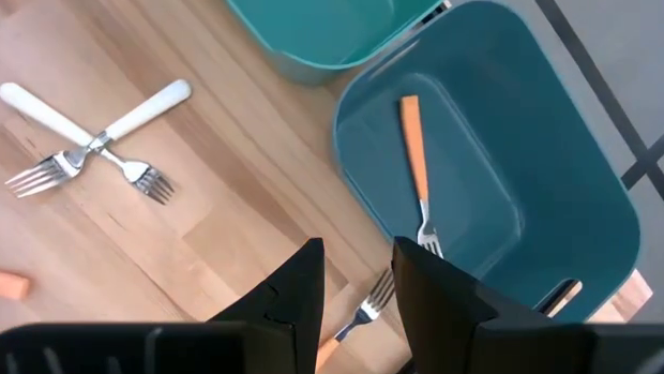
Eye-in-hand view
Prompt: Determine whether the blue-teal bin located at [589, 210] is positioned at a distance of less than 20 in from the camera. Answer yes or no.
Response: Yes.

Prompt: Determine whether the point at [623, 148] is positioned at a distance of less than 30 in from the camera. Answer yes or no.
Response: No.

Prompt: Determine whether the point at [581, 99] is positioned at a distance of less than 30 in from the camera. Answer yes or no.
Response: No.

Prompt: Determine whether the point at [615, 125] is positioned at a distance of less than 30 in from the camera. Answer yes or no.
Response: No.

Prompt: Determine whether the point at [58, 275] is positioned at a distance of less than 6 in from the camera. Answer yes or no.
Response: No.

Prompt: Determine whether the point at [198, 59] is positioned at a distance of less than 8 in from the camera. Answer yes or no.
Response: No.

